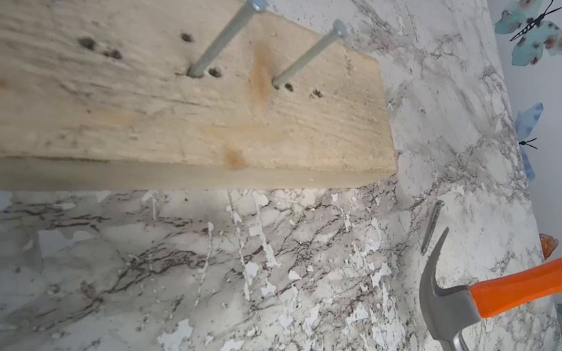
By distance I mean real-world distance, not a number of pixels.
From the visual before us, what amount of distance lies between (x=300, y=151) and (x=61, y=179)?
98 millimetres

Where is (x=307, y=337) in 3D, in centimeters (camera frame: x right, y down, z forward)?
(1.7, 9.5, 18.8)

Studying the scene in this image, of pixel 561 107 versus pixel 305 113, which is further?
pixel 561 107

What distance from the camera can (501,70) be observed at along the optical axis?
552 millimetres

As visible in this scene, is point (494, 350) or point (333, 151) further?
point (494, 350)

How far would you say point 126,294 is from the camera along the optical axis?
0.475ft

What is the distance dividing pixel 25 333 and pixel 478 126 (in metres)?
0.498

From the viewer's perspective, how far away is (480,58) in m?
0.496

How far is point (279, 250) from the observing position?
0.633 ft

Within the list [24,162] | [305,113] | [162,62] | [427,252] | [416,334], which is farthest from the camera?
[427,252]

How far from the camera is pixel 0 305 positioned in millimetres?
124

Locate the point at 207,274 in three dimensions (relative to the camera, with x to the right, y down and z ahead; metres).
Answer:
(-0.036, 0.048, 0.166)

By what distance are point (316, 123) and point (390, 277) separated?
5.59 inches

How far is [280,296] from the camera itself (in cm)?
18.5

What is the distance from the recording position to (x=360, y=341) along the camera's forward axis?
210 millimetres

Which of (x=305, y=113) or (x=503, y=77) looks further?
(x=503, y=77)

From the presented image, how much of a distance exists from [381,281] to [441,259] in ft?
0.339

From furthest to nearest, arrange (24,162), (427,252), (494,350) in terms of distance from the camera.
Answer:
1. (494,350)
2. (427,252)
3. (24,162)

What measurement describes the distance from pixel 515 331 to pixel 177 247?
0.448 m

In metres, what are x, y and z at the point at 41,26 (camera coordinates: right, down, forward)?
(-0.074, -0.043, 0.122)

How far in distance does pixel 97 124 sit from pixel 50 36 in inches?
1.11

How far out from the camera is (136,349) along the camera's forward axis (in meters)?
0.141

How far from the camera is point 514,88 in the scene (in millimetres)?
591
